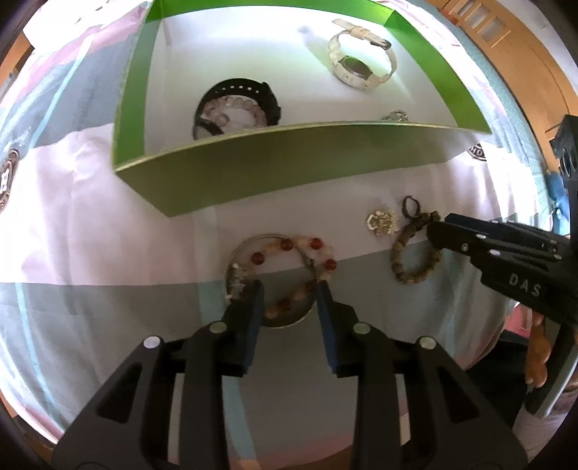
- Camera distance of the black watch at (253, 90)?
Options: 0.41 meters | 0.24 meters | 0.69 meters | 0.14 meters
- 0.14 meters
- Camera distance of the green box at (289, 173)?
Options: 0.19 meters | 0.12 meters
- 0.12 meters
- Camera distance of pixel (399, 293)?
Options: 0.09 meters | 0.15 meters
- 0.15 meters
